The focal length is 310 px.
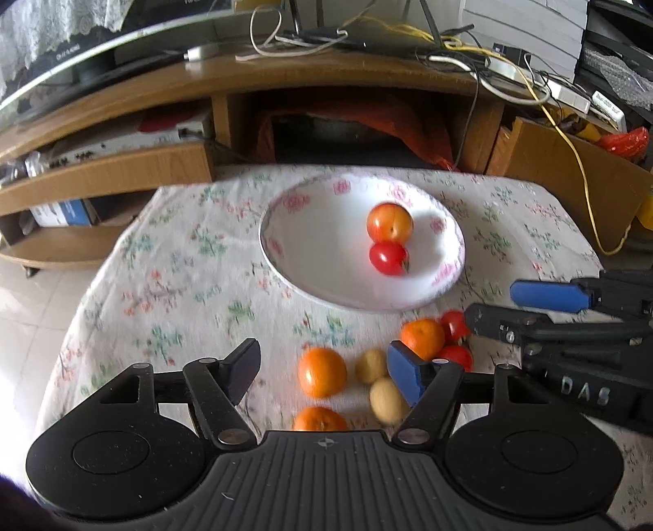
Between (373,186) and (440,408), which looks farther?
(373,186)

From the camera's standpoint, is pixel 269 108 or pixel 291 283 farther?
pixel 269 108

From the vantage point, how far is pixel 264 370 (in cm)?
21.0

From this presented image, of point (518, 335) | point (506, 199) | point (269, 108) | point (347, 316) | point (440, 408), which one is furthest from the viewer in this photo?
point (269, 108)

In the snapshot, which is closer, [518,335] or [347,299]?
[518,335]

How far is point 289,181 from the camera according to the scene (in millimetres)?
370

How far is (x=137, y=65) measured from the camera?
0.406 meters

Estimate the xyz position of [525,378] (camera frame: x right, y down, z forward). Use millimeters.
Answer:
(64, 33, 79)

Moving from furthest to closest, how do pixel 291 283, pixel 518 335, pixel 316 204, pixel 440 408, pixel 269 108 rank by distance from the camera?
pixel 269 108, pixel 316 204, pixel 291 283, pixel 518 335, pixel 440 408

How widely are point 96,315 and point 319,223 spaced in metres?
0.236

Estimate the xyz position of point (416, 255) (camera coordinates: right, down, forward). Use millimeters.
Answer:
(85, -20, 280)

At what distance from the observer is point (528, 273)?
27.3 centimetres

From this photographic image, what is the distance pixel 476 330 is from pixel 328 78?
31.1 cm

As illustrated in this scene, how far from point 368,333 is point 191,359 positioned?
0.139 m

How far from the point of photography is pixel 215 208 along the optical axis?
329mm

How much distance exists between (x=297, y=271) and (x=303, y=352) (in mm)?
68

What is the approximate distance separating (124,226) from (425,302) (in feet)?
1.907

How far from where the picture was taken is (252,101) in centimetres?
40.5

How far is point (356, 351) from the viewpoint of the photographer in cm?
22.5

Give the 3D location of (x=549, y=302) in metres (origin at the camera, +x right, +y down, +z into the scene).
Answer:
(0.137, 0.016, 0.150)

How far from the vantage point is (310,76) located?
0.298 metres

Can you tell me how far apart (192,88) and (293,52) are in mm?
160

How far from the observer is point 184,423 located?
170 mm
